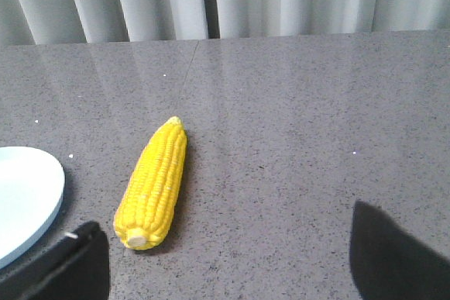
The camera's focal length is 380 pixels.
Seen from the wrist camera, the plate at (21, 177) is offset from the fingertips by 0.235 meters to the left.
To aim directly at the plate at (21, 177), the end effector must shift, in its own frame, down.
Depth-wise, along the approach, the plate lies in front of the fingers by 0.293 meters.
